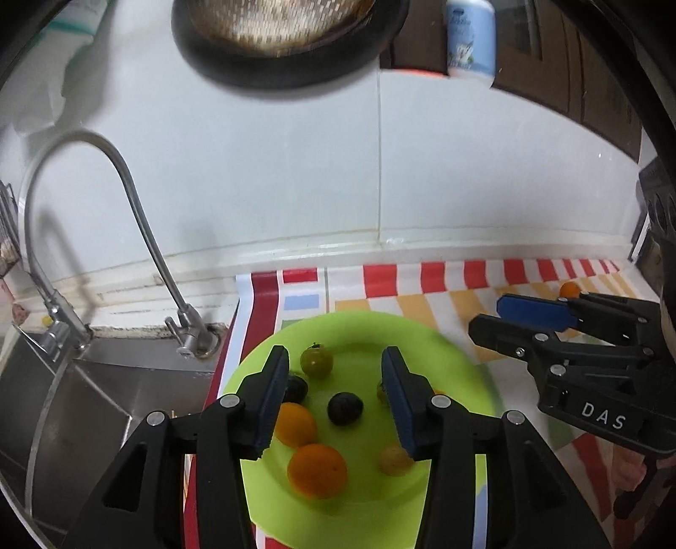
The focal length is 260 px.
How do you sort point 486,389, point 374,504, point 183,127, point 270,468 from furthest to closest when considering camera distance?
point 183,127 → point 486,389 → point 270,468 → point 374,504

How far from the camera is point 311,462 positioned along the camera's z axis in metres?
0.133

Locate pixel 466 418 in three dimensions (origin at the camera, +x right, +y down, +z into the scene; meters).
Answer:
(0.042, 0.042, 0.067)

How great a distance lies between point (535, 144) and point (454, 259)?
203mm

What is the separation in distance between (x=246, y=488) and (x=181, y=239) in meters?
0.291

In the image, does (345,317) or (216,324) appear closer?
(345,317)

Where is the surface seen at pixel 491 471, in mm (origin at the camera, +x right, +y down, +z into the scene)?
(50, 58, 55)

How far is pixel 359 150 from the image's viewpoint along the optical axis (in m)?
0.241

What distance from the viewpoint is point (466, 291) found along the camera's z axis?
30.1 cm

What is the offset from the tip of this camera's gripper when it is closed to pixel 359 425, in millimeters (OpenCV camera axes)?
(20, 75, 53)

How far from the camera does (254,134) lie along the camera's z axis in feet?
0.725

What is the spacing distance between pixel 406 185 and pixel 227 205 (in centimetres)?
20.5

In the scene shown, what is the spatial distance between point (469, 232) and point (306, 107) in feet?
0.830

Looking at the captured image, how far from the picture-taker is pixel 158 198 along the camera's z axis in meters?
0.250

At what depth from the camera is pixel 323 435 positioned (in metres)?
0.179

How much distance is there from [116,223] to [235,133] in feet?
0.713

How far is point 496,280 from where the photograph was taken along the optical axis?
31.0cm

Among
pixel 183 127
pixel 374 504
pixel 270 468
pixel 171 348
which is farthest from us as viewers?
pixel 171 348

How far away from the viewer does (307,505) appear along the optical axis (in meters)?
0.130

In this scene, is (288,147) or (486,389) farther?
(288,147)

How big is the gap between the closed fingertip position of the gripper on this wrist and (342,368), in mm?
104

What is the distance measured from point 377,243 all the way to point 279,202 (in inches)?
4.96

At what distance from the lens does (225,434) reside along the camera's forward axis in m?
0.062

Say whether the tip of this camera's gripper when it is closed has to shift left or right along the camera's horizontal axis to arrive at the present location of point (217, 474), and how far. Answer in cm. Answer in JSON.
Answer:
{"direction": "left", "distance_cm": 2.9}

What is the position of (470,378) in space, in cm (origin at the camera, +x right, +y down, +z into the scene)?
(11.6, 7.8, 19.0)

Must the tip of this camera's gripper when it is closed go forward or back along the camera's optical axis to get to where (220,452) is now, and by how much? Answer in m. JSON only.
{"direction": "back", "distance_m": 0.075}

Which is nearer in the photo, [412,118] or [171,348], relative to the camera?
[412,118]
